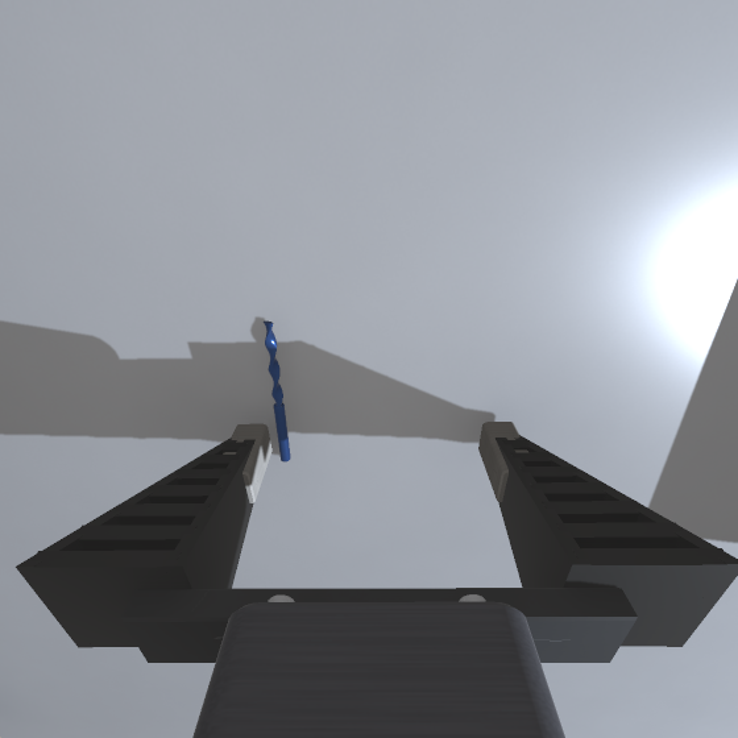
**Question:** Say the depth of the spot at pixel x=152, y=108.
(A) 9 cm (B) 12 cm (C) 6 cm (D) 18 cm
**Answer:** A

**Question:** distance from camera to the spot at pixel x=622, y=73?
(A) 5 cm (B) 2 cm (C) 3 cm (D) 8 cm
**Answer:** D

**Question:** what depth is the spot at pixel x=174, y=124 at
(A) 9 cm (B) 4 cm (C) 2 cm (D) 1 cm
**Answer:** A

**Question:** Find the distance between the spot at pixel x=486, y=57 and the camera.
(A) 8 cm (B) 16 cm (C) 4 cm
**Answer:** A

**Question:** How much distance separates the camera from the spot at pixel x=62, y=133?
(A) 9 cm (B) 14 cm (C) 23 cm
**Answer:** A

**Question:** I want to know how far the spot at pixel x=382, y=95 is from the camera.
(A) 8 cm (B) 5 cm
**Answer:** A

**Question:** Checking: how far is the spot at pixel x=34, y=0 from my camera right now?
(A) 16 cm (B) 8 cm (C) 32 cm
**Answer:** B

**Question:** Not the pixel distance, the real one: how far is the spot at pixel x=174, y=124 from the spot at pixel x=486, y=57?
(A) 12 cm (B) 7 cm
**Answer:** B

